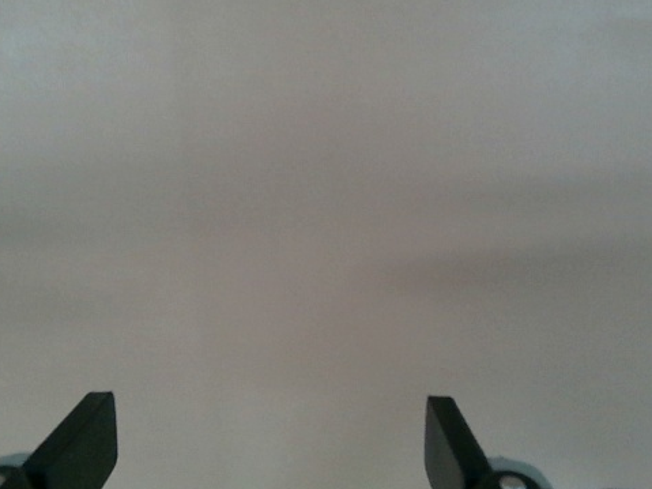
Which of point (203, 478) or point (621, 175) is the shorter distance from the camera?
point (621, 175)
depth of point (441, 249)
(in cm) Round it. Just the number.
60
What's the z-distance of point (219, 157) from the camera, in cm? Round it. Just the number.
55
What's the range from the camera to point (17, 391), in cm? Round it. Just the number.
63
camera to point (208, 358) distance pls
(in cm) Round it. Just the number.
63
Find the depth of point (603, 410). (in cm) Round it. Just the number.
68
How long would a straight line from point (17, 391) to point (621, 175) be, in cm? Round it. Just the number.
74
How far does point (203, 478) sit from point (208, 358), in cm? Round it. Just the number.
17
